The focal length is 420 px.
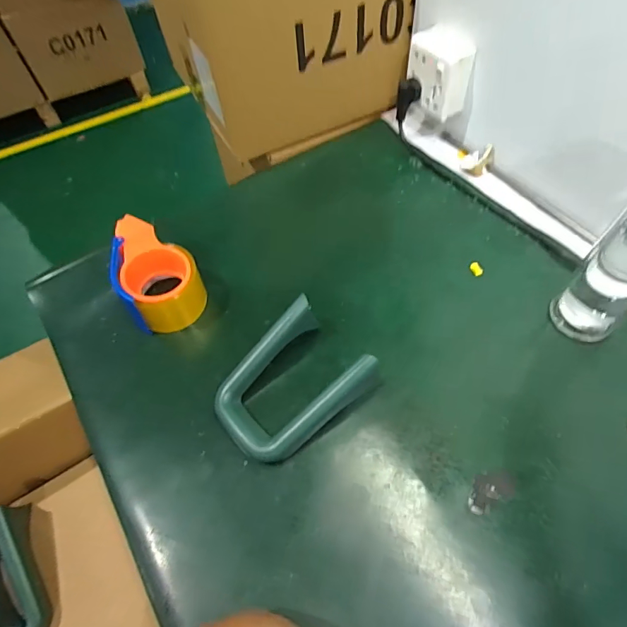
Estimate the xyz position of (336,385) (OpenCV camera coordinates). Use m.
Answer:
(0.022, 0.072, 0.413)

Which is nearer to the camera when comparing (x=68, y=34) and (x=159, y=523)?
(x=159, y=523)

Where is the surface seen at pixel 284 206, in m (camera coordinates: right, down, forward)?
(-0.041, -0.149, 0.592)

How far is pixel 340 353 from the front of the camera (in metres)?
0.50

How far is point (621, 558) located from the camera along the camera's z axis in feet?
1.38

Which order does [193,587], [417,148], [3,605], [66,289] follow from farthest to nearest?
[417,148], [66,289], [3,605], [193,587]

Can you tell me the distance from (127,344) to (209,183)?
77.68 inches

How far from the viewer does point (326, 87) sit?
0.67 meters

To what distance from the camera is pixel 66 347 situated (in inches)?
20.79

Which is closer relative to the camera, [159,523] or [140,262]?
[159,523]

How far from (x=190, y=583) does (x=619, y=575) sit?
427mm

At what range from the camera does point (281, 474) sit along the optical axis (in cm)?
41.9

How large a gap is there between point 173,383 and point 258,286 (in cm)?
15.9

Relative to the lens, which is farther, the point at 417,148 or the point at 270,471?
the point at 417,148

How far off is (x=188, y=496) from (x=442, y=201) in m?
0.50

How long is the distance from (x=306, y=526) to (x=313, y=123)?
0.60 metres

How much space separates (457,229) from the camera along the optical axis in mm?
579

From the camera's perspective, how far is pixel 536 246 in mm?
549

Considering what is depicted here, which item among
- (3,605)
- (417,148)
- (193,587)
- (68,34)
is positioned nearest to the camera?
(193,587)

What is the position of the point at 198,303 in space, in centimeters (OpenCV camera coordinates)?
(-14.8, -1.2, 53.3)

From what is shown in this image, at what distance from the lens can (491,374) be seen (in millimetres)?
503

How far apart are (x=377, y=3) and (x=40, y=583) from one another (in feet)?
2.82

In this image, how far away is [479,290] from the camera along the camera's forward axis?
532mm
